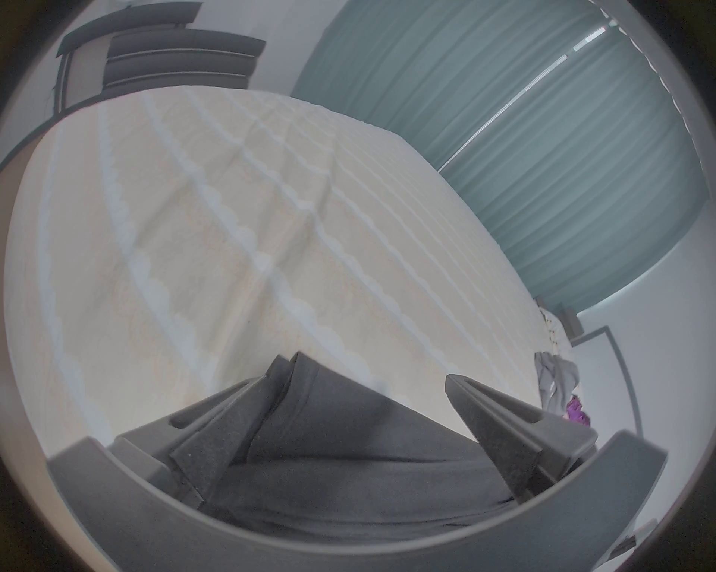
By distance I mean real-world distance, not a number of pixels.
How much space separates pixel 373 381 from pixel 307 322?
2.80 inches

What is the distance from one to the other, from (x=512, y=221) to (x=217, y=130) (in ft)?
5.426

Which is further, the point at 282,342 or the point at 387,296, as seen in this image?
the point at 387,296

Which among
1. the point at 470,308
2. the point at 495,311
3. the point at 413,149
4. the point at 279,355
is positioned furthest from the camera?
the point at 413,149

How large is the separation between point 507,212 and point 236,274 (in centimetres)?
162.8

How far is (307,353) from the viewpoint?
130 millimetres

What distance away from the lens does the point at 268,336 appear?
4.75 inches

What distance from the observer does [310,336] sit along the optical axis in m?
0.138

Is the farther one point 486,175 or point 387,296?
point 486,175

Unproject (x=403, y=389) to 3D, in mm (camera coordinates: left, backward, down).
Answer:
(-43, -159, 93)

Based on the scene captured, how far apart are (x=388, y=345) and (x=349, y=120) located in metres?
0.729

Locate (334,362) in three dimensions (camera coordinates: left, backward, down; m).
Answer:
(0.016, -0.138, 0.057)

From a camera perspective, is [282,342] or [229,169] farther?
[229,169]

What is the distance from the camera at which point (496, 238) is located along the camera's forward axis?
1.253 metres

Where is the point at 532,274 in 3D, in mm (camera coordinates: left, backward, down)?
(-1425, -1229, -98)

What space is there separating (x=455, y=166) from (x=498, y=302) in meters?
1.209

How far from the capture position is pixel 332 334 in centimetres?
14.8

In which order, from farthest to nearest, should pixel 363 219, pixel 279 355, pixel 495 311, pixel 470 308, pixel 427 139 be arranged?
pixel 427 139
pixel 495 311
pixel 470 308
pixel 363 219
pixel 279 355

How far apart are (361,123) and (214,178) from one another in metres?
0.734

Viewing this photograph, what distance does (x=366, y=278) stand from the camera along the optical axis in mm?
200

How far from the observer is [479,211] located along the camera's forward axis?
1228 millimetres

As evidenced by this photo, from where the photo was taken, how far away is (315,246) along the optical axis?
18.1 cm

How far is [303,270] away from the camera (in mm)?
160
